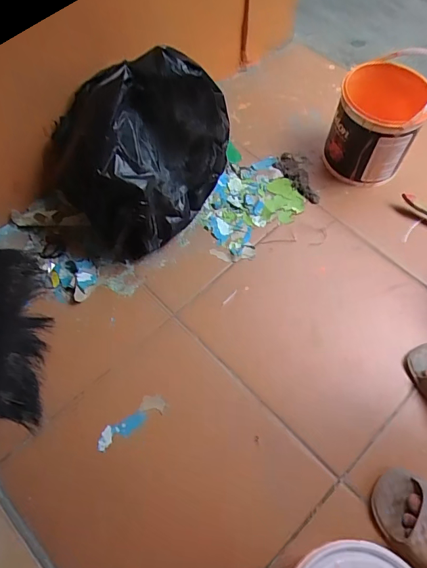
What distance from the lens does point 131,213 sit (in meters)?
0.776

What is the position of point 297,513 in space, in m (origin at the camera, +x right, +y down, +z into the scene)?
(0.143, 0.390, 0.742)

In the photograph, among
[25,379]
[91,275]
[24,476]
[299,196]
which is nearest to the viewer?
[24,476]

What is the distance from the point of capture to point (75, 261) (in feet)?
2.867

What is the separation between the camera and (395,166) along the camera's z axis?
3.110ft

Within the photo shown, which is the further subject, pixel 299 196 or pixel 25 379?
pixel 299 196

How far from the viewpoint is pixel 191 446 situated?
74.4 cm

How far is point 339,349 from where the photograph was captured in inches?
32.15

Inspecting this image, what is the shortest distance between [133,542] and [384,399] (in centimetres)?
48.9

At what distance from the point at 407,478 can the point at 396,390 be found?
14.8 centimetres

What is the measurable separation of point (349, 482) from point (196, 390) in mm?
291

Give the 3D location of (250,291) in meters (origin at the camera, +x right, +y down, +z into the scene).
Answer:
(0.073, 0.015, 0.859)

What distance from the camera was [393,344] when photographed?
2.662ft

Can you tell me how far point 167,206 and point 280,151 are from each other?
0.513 meters

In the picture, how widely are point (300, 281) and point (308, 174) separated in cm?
28.0

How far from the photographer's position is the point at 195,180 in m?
0.876

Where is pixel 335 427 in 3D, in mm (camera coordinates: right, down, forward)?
(210, 248, 754)

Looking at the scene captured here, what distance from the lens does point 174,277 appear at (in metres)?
0.868

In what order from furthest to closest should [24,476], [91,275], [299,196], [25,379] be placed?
1. [299,196]
2. [91,275]
3. [25,379]
4. [24,476]

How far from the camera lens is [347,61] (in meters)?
1.390

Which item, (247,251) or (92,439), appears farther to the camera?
(247,251)

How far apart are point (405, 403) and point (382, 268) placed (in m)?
0.267

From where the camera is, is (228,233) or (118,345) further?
(228,233)
